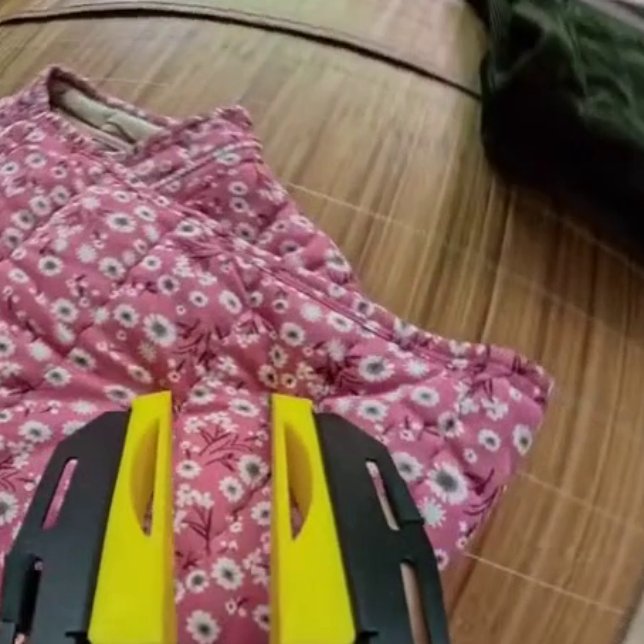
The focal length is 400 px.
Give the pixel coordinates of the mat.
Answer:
(342, 85)

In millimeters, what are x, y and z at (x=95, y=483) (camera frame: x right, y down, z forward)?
(-50, 34, 73)

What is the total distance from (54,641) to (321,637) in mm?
46

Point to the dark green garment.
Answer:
[626, 128]

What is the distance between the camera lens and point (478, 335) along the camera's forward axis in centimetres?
24.4

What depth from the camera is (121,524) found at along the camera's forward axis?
0.07 meters

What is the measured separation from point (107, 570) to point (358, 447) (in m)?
0.07

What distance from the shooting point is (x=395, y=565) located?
0.224ft

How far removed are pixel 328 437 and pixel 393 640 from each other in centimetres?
5.4

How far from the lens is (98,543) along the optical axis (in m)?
0.06

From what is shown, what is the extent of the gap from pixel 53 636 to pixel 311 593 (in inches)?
1.87

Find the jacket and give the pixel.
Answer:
[44,326]

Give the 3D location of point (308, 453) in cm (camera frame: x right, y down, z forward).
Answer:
(-0.3, 3.2, 9.4)

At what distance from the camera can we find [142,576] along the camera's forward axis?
0.183ft

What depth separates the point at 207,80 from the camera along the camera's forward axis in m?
0.30

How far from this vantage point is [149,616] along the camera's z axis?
0.161 ft

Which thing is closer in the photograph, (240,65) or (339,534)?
(339,534)

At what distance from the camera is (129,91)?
28.8 cm
